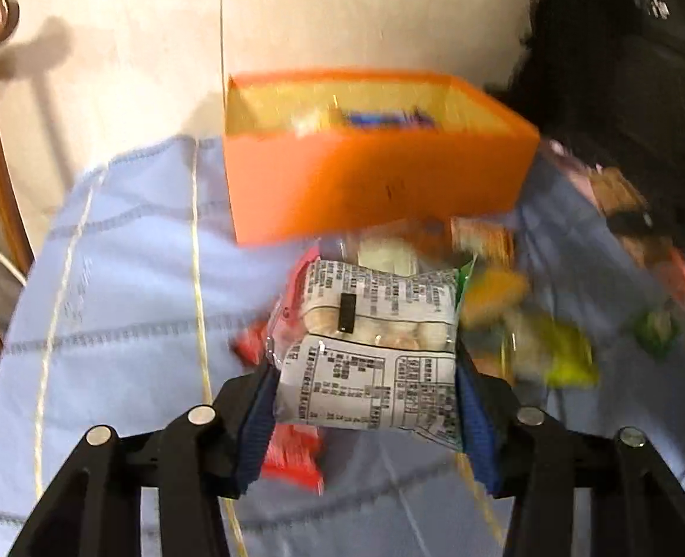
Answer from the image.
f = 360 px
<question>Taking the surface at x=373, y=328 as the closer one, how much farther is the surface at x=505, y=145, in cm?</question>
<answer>about 22.2 cm</answer>
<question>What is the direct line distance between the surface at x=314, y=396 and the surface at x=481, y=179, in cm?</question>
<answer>about 33.5 cm</answer>
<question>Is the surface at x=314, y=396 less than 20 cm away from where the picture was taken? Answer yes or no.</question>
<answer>yes</answer>
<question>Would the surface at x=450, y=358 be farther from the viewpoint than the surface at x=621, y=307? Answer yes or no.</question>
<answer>no</answer>
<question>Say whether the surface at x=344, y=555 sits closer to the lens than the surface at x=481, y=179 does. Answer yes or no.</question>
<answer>yes</answer>
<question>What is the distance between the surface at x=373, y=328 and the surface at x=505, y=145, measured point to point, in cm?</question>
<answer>about 31.2 cm</answer>
